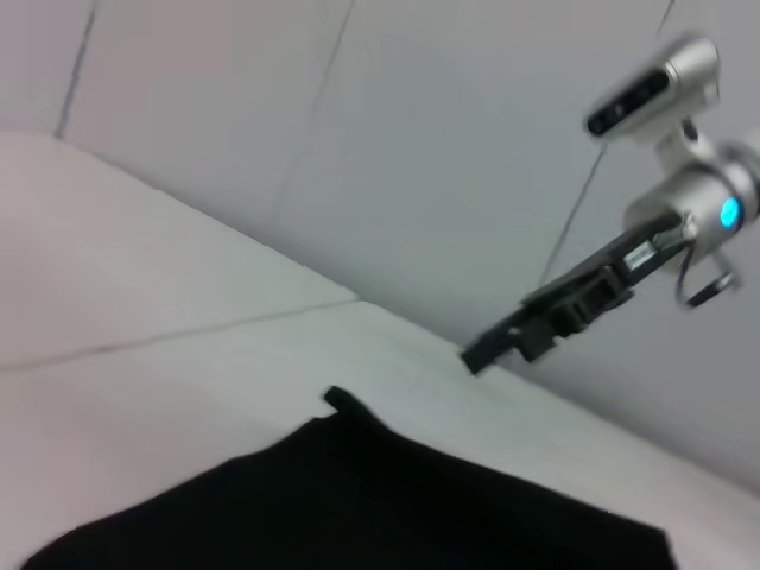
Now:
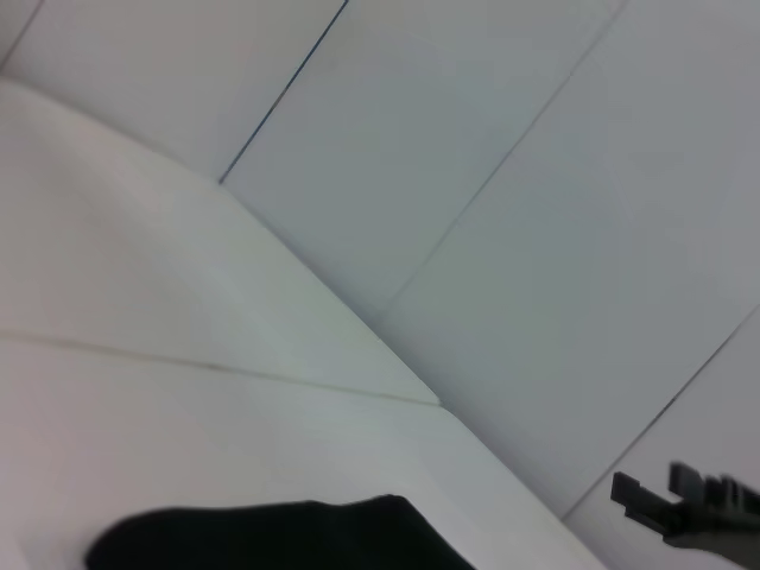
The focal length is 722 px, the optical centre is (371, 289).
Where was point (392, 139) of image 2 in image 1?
[225, 40]
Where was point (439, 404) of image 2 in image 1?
[357, 298]
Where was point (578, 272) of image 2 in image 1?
[451, 128]
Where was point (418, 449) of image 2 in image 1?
[342, 353]
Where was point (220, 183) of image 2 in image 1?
[58, 137]
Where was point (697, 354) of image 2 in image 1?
[581, 175]
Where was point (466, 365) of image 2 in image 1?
[370, 252]
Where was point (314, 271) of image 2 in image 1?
[191, 203]
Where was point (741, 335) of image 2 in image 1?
[616, 144]
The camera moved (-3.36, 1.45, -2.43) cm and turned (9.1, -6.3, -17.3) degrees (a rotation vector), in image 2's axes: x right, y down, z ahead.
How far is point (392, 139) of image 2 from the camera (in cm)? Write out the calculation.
Match in image 1: (225, 40)
Lens distortion: small
Corrected for the turn = (225, 40) rotated by (-9.1, 6.3, 17.3) degrees = (369, 145)
Disparity in x = 369 − 392 = -23 px
Pixels from centre = 369 − 371 = -2 px
Depth = (focal length × move right − pixels from centre × move ahead) / disparity = (722 × (-3.36) − (-2) × (-2.43)) / (-23) = (-2425.92 − 4.86) / (-23) = -2430.78 / (-23) = 105.7 cm
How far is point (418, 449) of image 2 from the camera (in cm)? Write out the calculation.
Match in image 1: (342, 353)
Lens distortion: small
Corrected for the turn = (342, 353) rotated by (-9.1, 6.3, 17.3) degrees = (385, 470)
Disparity in x = 385 − 418 = -33 px
Pixels from centre = 385 − 371 = 14 px
Depth = (focal length × move right − pixels from centre × move ahead) / disparity = (722 × (-3.36) − 14 × (-2.43)) / (-33) = (-2425.92 − (-34.02)) / (-33) = -2391.9 / (-33) = 72.5 cm
